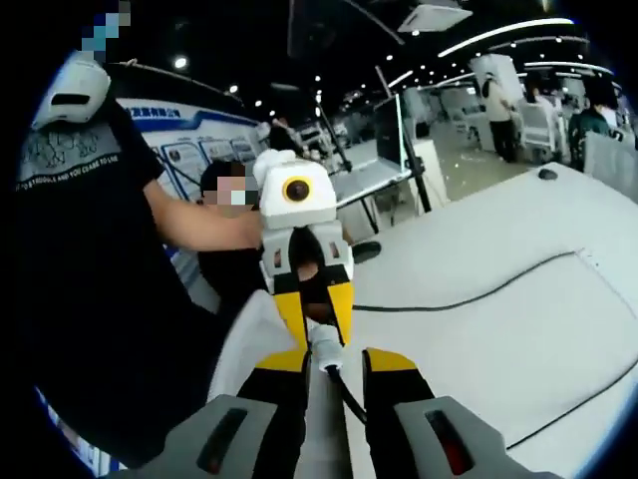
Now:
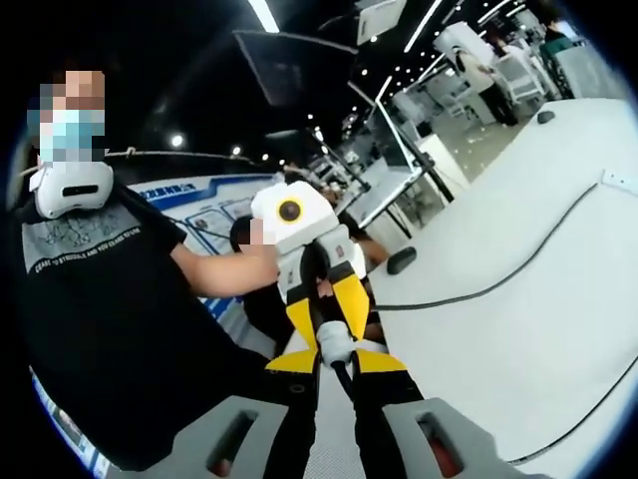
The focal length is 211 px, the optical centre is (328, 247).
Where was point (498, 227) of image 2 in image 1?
[467, 254]
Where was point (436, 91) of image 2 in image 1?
[448, 101]
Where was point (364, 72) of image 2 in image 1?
[389, 57]
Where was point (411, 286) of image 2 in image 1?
[370, 282]
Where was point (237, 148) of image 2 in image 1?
[235, 86]
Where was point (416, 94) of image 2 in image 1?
[428, 95]
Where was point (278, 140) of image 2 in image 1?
[281, 93]
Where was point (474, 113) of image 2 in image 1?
[476, 135]
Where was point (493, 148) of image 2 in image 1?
[483, 175]
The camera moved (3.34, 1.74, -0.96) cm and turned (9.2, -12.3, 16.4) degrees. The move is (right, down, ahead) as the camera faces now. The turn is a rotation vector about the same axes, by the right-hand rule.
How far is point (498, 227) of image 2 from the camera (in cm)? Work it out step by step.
Same point in image 1: (467, 254)
Lens distortion: too large to triangulate
Depth ≈ 34.7 cm
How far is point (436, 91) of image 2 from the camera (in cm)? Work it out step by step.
Same point in image 1: (448, 101)
Lens distortion: too large to triangulate
Depth ≈ 342.4 cm
